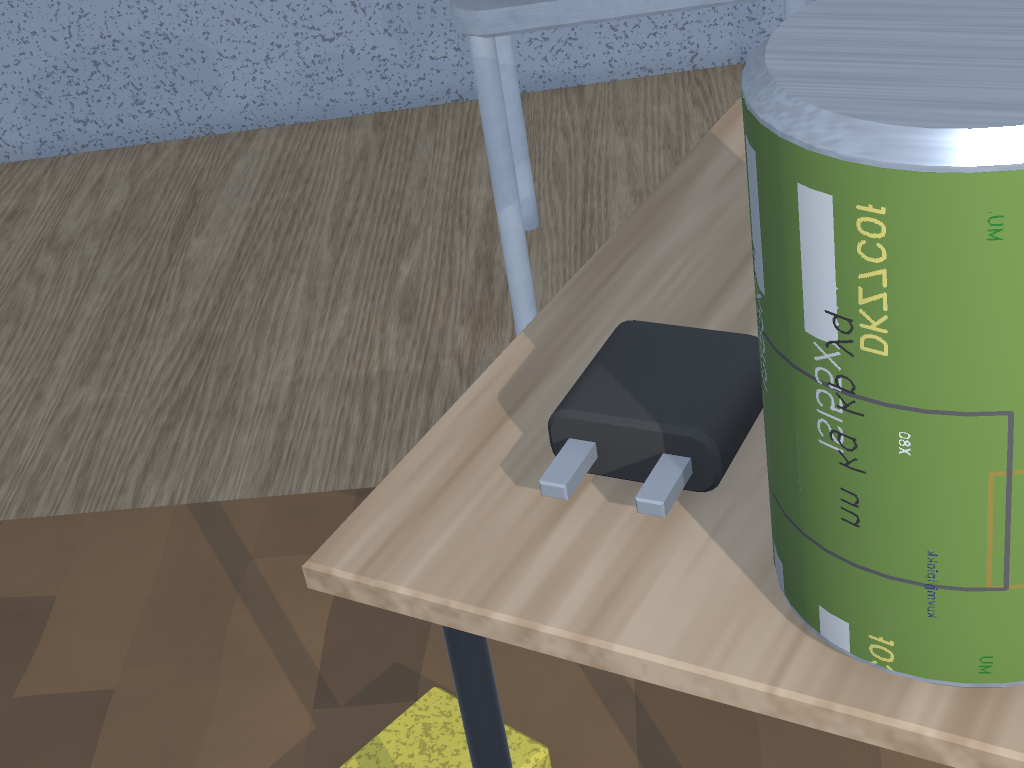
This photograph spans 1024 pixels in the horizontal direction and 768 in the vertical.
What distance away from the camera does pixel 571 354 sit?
40.8 cm

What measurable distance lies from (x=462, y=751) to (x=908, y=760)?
0.526 feet

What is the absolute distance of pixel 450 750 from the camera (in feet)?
1.913

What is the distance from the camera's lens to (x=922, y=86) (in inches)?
9.87

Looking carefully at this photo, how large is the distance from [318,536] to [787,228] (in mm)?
517

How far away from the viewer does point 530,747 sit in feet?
1.899

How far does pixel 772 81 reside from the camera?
0.855 ft

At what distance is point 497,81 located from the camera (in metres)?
1.755

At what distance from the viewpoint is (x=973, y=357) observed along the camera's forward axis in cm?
25.3

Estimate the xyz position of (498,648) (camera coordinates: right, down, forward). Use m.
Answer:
(-0.006, 0.108, 0.673)

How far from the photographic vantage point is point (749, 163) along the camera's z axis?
10.71 inches

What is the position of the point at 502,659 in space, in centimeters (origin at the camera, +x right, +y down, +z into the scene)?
(-0.4, 11.1, 66.7)

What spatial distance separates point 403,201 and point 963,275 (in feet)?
7.170

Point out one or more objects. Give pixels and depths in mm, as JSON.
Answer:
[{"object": "plug", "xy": [657, 412], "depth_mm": 352}]

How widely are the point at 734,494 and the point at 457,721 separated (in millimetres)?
270

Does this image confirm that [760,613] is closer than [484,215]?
Yes

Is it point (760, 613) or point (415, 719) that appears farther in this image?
point (415, 719)

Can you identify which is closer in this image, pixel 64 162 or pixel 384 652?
pixel 384 652
